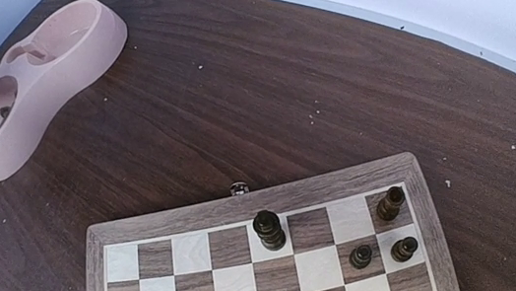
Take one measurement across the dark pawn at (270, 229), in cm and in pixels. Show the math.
True size ≈ 1.5 cm
Edges: (259, 236), (280, 224)
Apparent size = √((280 - 259)² + (236 - 224)²) = 24 px
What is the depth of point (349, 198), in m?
0.235
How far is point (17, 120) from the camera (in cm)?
36.0
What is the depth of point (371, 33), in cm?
33.1
